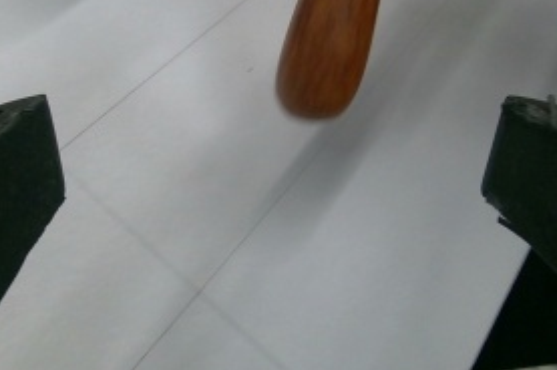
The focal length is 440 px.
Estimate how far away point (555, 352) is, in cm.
19.5
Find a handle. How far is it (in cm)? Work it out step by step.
Location: (330, 23)
Edge pixels: (298, 2), (374, 21)
Size in pixels = sqrt((374 - 298)^2 + (21 - 2)^2) = 78 px
True size: about 2.6 cm
Depth = focal length * true size / size in pixels = 440 * 2.6 / 78 = 14.7 cm
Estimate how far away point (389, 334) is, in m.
0.187
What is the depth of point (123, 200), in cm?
20.0
